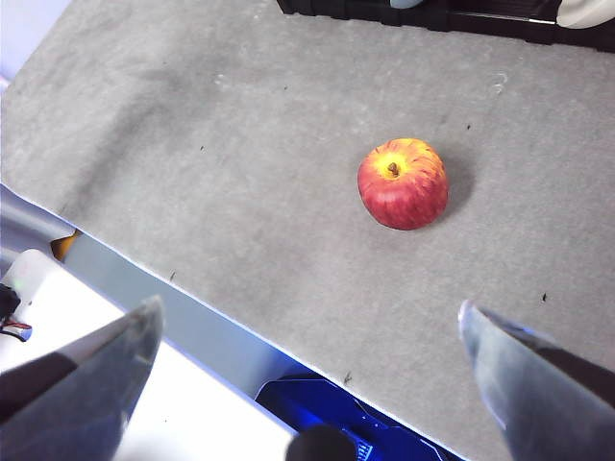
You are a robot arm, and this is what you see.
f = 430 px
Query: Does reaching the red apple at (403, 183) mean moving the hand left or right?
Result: right
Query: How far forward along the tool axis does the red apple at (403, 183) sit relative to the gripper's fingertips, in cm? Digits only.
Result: 20.6
